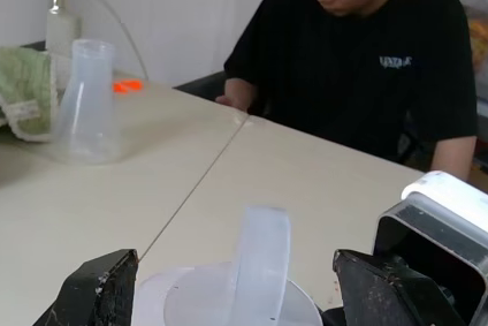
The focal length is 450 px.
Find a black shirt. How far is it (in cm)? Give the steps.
Pixel: (382, 78)
Edge pixels: (227, 72), (470, 59)
Size in the image = √((470 - 227)² + (72 - 59)²) = 243 px
Physical size ≈ 53.2 cm
Depth = focal length × physical size / size in the image = 450 × 53.2 / 243 = 98.5 cm
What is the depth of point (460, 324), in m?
0.068
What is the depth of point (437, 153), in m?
0.965
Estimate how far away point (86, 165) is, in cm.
54.3
